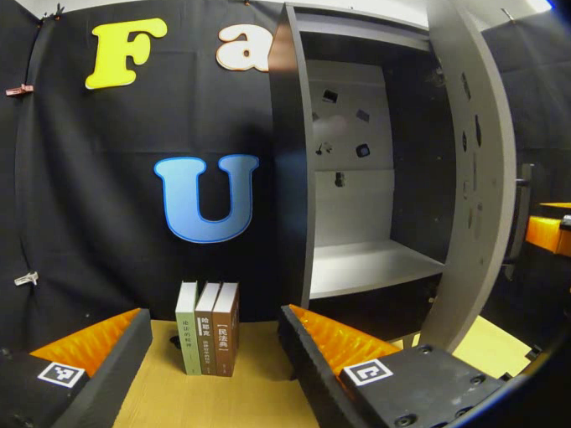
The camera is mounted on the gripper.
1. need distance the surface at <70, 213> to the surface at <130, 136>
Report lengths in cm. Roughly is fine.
approx 35 cm
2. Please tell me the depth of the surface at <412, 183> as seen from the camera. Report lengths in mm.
The depth is 719 mm.
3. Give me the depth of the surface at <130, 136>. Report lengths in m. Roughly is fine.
It's 0.69 m away.
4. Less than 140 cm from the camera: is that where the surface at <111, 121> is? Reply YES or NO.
YES
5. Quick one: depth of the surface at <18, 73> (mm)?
The depth is 414 mm.
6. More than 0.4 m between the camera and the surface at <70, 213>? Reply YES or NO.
YES
